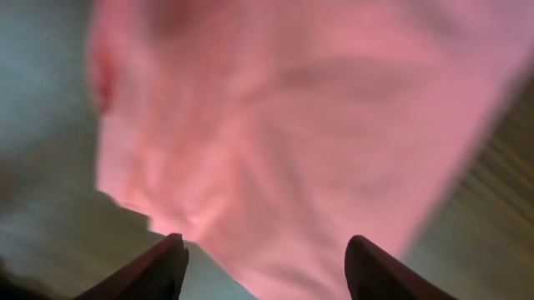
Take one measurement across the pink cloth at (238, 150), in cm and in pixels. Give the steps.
True size ≈ 26.0 cm
Opposite edges: (99, 150), (471, 150)
Size in pixels = 471 - 99 = 372 px
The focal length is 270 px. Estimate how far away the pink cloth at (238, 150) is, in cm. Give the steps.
Distance from the camera = focal length * true size / size in pixels = 270 * 26.0 / 372 = 18.9 cm
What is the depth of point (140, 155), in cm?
19.5
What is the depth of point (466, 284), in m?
0.226
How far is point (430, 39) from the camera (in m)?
0.158
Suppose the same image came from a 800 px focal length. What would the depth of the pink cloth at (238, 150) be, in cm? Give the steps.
Distance from the camera = focal length * true size / size in pixels = 800 * 26.0 / 372 = 55.9 cm
